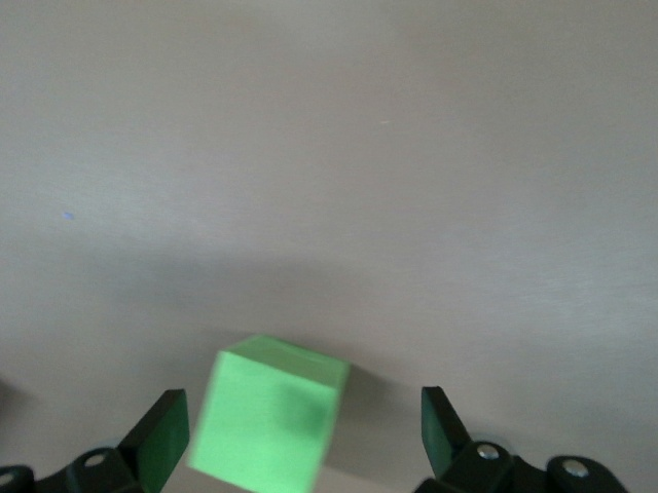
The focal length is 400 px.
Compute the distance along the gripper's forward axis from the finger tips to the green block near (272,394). 2.9 centimetres.
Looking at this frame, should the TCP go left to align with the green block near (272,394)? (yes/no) Yes.
